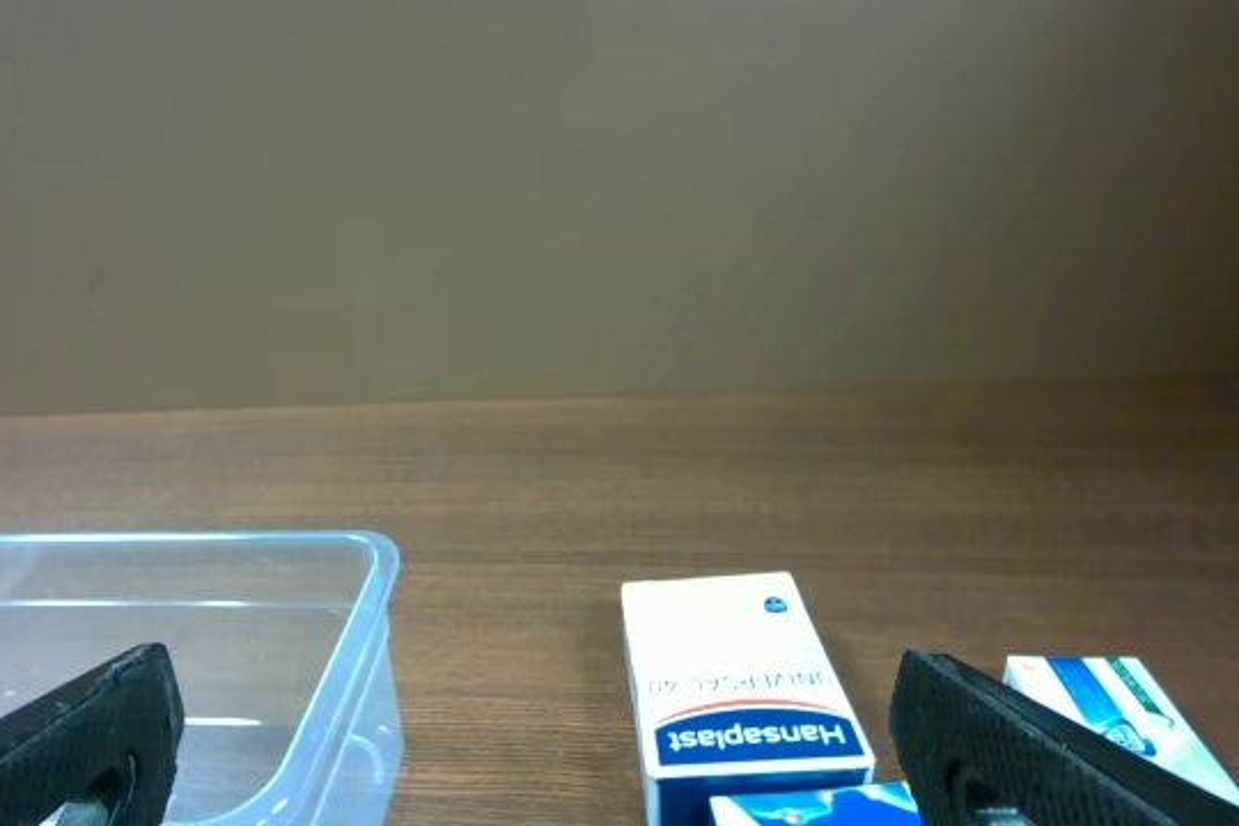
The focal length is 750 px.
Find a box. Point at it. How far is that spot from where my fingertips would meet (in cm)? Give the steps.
Where the fingertips would meet: at (553, 683), depth: about 9.5 cm
Box: at (742, 714), depth: about 27.8 cm
Forward = object depth - fingertip depth = 27.8 - 9.5 = 18.3 cm
Right of the fingertips: about 7.0 cm
Down from the fingertips: about 7.9 cm
Total distance = sqrt(forward^2 + right^2 + down^2) = sqrt(18.3^2 + 7.0^2 + 7.9^2) = 21.1 cm
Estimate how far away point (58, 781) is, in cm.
7.1
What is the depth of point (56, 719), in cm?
7.1
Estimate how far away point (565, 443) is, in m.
0.565
